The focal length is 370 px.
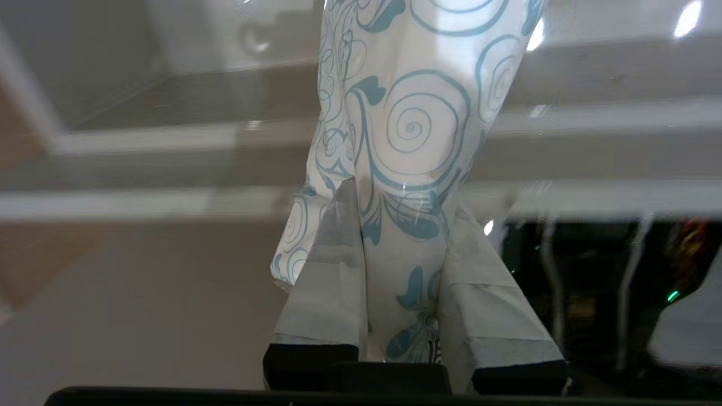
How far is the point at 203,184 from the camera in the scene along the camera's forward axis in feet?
0.675

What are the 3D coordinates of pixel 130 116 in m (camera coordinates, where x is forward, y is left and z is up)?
(0.280, 0.180, 0.072)

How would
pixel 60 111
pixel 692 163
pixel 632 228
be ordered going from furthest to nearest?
1. pixel 632 228
2. pixel 60 111
3. pixel 692 163

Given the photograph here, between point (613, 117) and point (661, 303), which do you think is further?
point (661, 303)

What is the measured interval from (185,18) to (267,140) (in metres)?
0.206

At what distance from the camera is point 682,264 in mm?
614

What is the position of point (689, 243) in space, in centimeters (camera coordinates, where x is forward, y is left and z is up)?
(60.0, -54.1, -5.7)

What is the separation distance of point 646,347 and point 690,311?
0.317 ft

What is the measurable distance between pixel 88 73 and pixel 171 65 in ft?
0.340

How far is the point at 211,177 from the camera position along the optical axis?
0.210m

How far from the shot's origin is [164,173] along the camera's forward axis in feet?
0.721

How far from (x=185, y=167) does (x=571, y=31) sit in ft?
1.054

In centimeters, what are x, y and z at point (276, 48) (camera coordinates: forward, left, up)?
(35.4, 8.3, 15.7)

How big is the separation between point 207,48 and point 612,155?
14.09 inches

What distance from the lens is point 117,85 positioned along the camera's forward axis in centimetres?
30.6

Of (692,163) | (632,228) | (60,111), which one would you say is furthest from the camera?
(632,228)

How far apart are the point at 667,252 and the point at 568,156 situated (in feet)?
2.018

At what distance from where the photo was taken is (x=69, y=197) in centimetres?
21.0

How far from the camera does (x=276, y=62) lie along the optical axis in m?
0.360

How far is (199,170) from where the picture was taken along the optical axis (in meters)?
0.219

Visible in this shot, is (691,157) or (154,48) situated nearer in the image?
(691,157)

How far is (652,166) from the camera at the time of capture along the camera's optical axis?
0.566 feet
